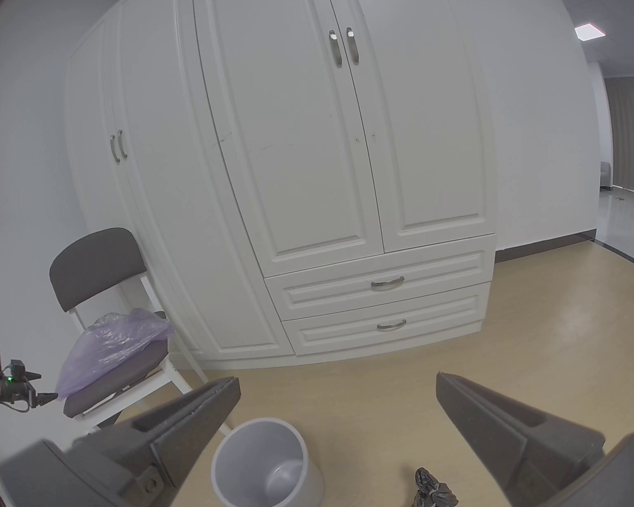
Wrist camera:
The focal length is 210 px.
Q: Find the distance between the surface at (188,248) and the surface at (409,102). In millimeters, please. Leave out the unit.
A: 814
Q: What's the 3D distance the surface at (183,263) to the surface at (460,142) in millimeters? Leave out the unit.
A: 978
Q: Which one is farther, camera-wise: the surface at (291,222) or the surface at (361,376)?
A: surface at (361,376)
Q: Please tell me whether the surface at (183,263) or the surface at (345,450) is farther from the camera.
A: surface at (183,263)
